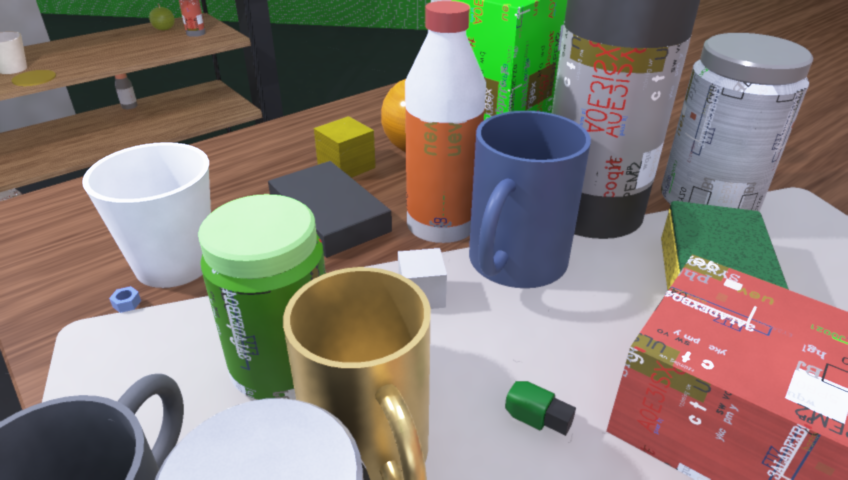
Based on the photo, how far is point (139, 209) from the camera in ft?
1.313

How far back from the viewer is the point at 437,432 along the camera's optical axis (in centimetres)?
35.0

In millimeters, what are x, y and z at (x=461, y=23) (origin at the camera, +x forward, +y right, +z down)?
(414, 25, -144)

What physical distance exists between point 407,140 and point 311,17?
2.933 m

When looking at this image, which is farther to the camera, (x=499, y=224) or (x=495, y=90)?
(x=495, y=90)

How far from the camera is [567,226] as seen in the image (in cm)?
43.1

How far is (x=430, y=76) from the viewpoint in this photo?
1.401ft

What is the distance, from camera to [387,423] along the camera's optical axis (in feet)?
0.931

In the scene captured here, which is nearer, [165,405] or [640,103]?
[165,405]

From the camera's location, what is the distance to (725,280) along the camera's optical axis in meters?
0.351

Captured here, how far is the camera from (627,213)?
0.490 meters

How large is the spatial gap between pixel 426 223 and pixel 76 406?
28.3 centimetres

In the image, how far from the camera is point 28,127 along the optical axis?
170.8 centimetres

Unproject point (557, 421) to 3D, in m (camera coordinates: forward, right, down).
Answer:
(0.340, 0.073, 0.099)

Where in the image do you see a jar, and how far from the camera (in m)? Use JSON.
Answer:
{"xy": [736, 120], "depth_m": 0.461}

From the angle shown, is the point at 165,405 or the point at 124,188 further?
the point at 124,188

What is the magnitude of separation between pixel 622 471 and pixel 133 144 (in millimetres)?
1607

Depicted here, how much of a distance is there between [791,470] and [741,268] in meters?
0.158

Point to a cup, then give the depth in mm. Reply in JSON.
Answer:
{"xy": [159, 220], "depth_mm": 411}
